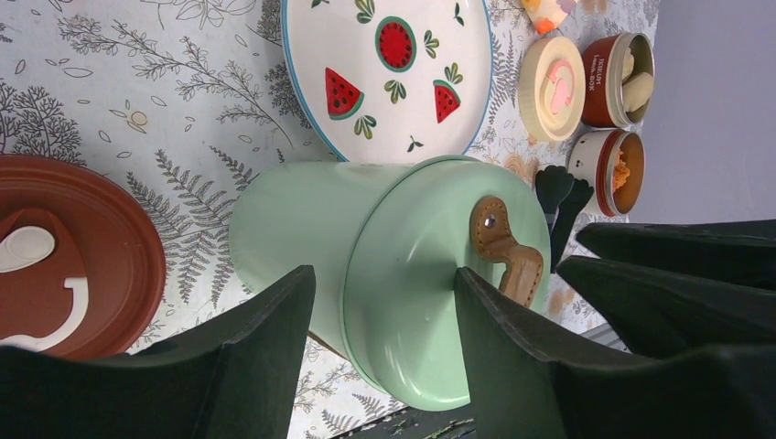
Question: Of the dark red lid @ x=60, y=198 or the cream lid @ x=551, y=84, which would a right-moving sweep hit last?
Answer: the cream lid

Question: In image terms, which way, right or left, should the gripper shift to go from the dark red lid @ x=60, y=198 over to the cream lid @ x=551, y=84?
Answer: right

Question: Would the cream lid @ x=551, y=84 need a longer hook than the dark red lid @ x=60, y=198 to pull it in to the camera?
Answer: yes

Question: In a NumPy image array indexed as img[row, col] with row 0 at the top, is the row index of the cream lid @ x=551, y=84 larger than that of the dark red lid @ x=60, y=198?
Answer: no

